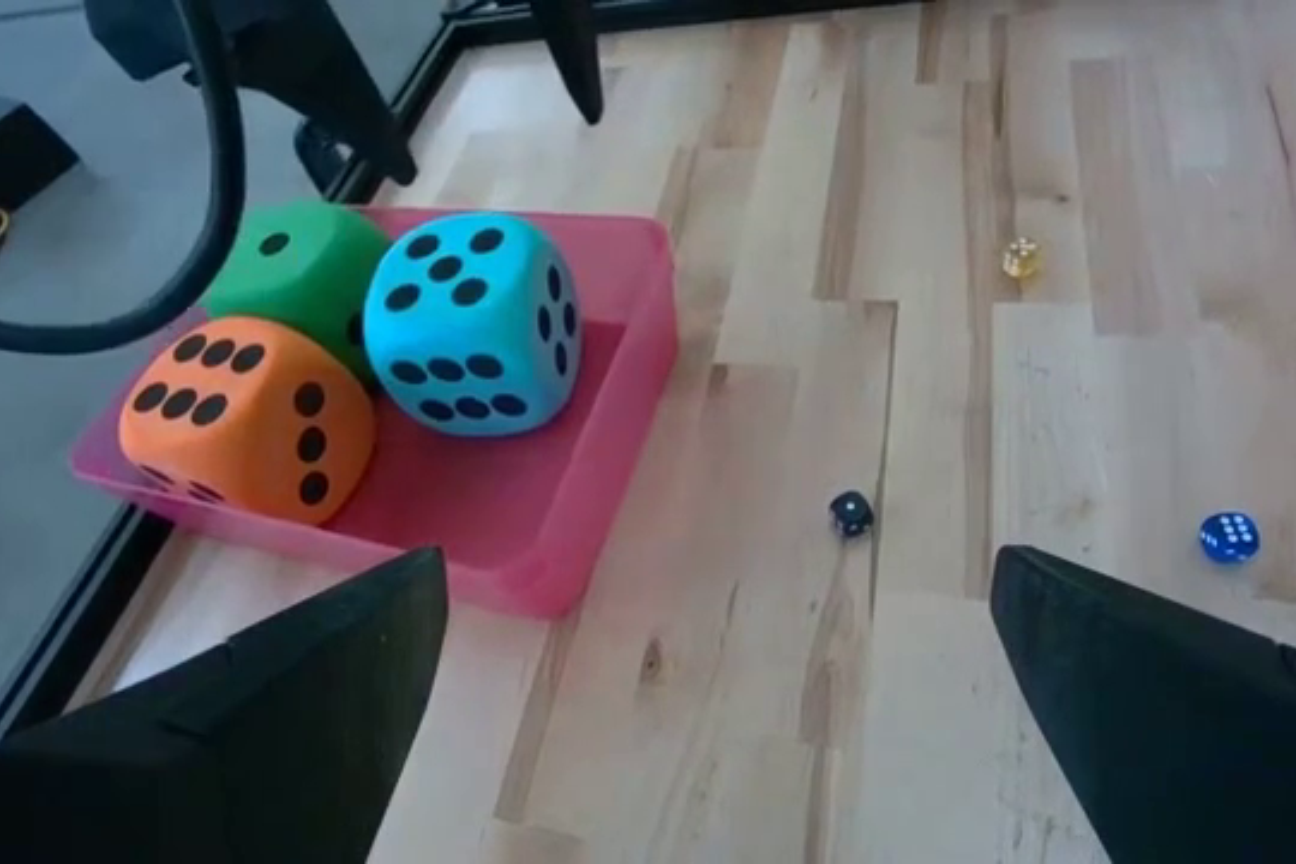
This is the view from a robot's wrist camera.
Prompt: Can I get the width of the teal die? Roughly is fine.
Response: 10 centimetres

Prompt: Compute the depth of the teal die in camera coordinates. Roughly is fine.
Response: 33 centimetres

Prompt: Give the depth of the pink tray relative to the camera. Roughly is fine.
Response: 37 centimetres

